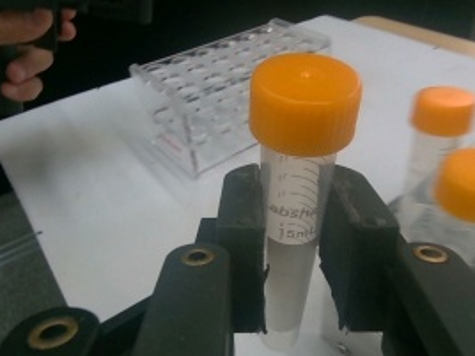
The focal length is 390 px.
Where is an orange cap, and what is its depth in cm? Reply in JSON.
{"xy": [445, 103], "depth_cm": 13.1}
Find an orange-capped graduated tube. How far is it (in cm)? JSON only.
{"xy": [302, 110], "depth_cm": 6.2}
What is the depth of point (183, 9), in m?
0.967
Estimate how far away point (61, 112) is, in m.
0.413
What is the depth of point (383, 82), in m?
0.425
